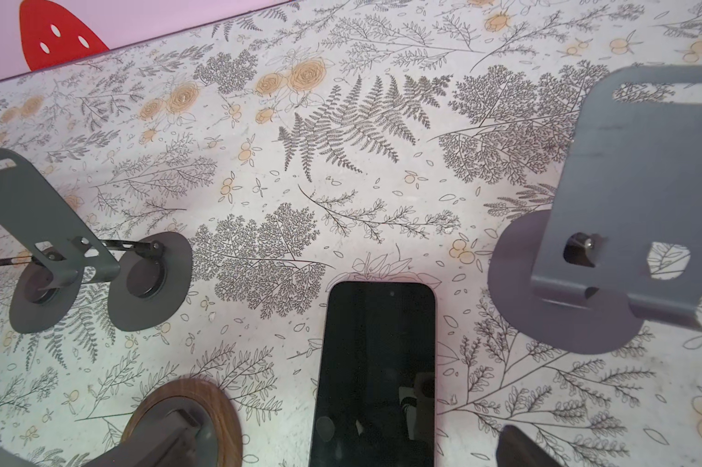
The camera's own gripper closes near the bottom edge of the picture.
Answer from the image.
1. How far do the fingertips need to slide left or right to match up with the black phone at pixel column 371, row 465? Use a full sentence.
Seen from the wrist camera, the black phone at pixel column 371, row 465 is offset from the fingertips by 16 mm right.
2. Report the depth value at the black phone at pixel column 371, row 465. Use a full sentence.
The distance from the camera to the black phone at pixel column 371, row 465 is 175 mm.
